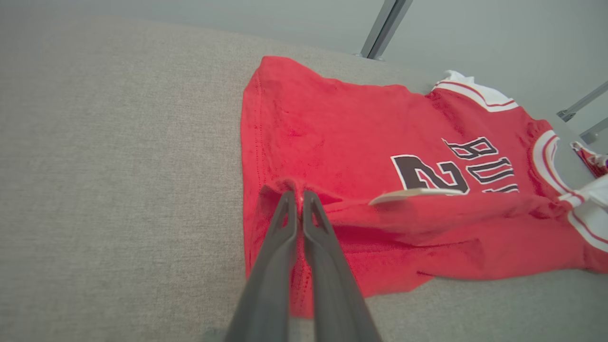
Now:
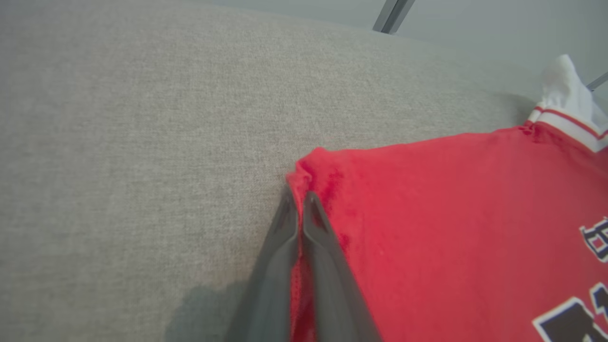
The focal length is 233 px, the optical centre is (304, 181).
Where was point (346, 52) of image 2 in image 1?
[315, 67]
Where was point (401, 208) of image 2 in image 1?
[323, 151]
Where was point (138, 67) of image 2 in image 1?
[181, 70]
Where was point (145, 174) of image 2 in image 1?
[183, 122]
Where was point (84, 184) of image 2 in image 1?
[152, 123]
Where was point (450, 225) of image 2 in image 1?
[352, 163]
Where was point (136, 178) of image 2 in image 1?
[178, 123]
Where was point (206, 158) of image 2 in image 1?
[214, 118]
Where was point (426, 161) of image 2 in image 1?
[348, 131]
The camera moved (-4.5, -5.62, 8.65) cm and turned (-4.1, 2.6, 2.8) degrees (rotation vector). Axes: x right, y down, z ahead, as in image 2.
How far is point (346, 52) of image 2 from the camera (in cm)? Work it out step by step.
In image 1: (315, 67)
Lens distortion: small
Without the rotation = (315, 67) rotated by (4.1, -2.6, -2.8) degrees = (298, 45)
Shift in x = 298 - 346 = -48 px
Pixels from centre = 298 - 304 = -6 px
Depth = (focal length * move right - pixels from centre * move ahead) / shift = (233 * (-4.5) - (-6) * 8.65) / (-48) = (-1048.5 - (-51.9)) / (-48) = -996.6 / (-48) = 20.8 cm
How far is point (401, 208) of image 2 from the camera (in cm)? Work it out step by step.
In image 1: (323, 151)
Lens distortion: small
Without the rotation = (323, 151) rotated by (4.1, -2.6, -2.8) degrees = (311, 133)
Shift in x = 311 - 401 = -90 px
Pixels from centre = 311 - 304 = 7 px
Depth = (focal length * move right - pixels from centre * move ahead) / shift = (233 * (-4.5) - 7 * 8.65) / (-90) = (-1048.5 - 60.55) / (-90) = -1109.05 / (-90) = 12.3 cm
